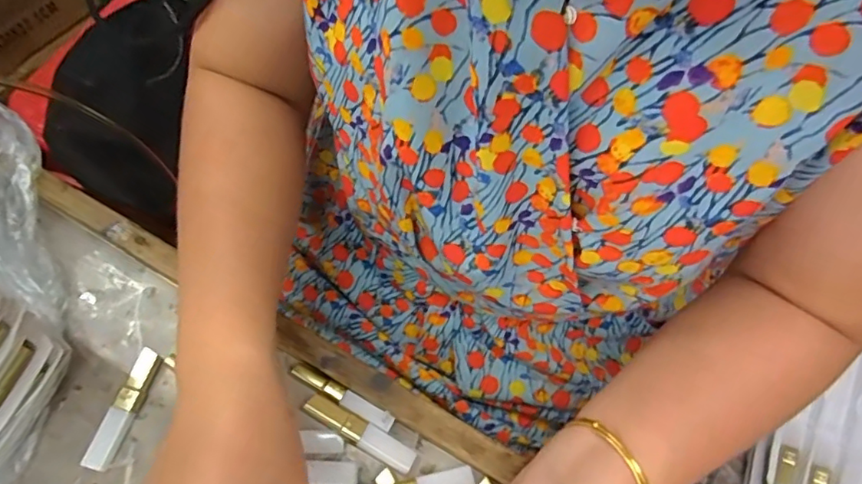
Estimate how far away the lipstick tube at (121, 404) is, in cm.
34.9
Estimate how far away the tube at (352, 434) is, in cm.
34.1
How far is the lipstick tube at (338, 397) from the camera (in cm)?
34.9
